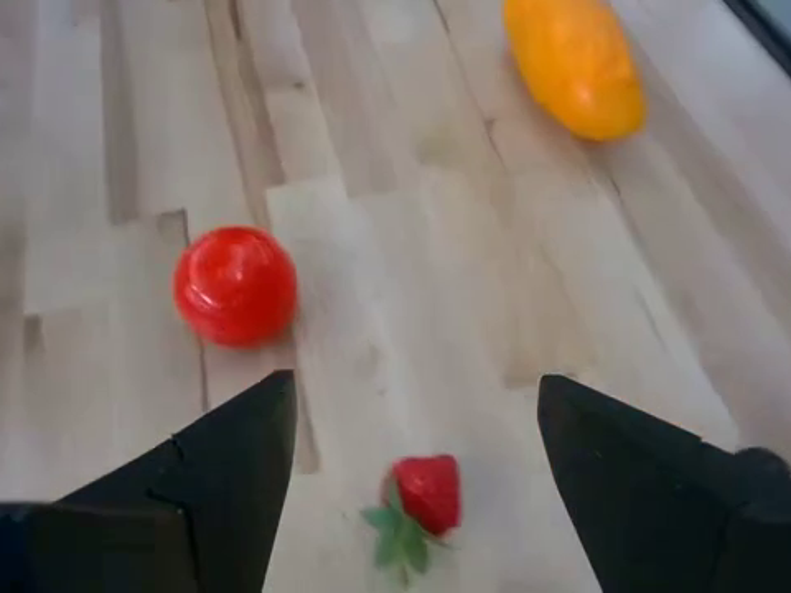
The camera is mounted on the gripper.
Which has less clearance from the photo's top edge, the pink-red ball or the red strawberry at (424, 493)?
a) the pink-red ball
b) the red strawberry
a
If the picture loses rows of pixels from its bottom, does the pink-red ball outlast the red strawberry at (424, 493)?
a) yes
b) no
a
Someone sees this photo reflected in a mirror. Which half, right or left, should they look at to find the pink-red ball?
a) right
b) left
a
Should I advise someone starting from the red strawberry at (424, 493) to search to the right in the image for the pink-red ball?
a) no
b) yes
a
